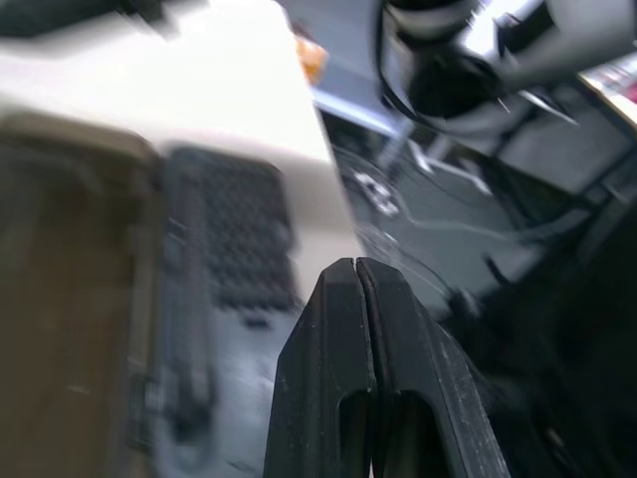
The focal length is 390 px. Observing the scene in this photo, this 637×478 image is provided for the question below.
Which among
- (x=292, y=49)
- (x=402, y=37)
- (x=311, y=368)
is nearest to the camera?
(x=311, y=368)

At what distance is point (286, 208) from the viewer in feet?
0.88

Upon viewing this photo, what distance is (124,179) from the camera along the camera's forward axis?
0.712 feet

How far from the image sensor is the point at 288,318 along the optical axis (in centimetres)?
20.4

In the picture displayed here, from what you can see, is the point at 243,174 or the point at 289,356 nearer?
the point at 289,356

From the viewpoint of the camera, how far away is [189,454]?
0.481ft

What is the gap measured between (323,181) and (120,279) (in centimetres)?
18.4

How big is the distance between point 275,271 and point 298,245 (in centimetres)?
4.0

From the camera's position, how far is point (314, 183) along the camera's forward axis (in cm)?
31.5

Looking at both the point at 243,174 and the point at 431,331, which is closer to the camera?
the point at 431,331

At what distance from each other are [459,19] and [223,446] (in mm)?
267

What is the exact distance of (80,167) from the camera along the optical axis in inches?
8.24

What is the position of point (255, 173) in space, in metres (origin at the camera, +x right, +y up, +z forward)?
(-0.044, 0.046, 0.270)

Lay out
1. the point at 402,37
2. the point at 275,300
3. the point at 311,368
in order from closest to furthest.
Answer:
the point at 311,368 < the point at 275,300 < the point at 402,37

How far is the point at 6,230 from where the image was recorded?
0.17m

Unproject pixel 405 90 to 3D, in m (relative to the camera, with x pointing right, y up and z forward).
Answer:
(0.064, 0.111, 0.289)

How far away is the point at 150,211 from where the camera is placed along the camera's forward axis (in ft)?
0.70

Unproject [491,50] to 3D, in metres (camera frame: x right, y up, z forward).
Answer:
(0.108, 0.120, 0.244)

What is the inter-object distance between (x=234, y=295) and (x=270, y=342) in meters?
0.03

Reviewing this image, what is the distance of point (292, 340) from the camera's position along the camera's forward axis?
0.07m

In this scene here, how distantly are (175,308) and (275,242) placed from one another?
0.243ft

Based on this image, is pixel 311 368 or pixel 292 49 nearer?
pixel 311 368

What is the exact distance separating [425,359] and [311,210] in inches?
9.11
